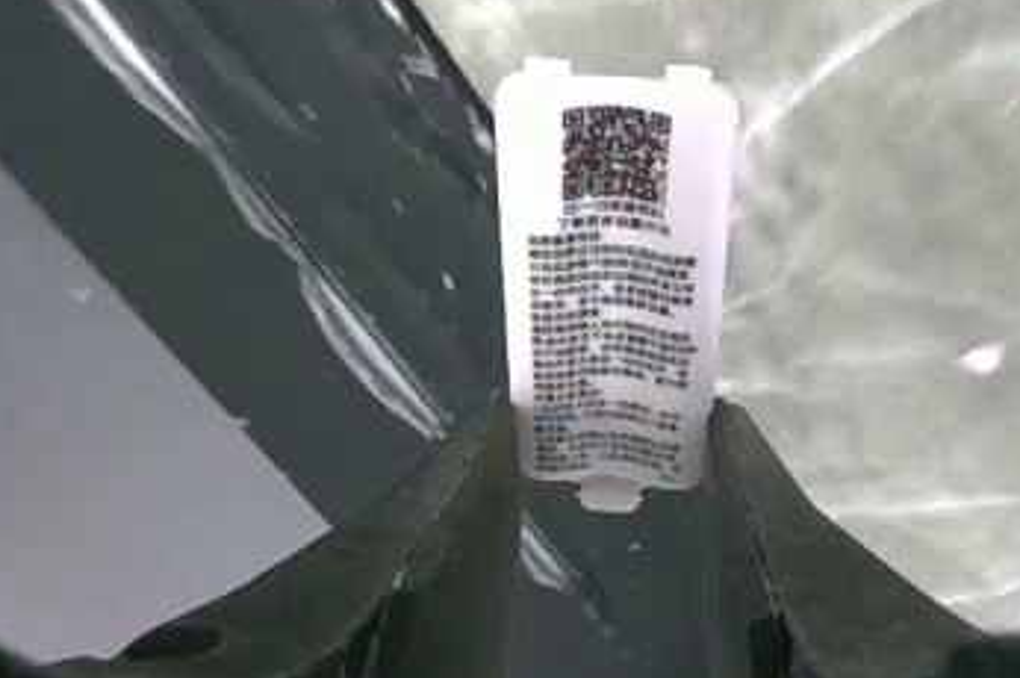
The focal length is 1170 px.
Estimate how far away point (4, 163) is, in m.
0.301
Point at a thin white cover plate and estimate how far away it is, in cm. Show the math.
Position in the image: (614, 275)
Edge pixels: (506, 282), (724, 292)
Size in the image = sqrt((724 - 506)^2 + (292 - 282)^2) = 218 px
Physical size: about 2.5 cm
Distance = focal length * physical size / size in the image = 1170 * 2.5 / 218 = 13.4 cm
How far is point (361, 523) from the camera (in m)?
0.101
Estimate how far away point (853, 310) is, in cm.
29.9
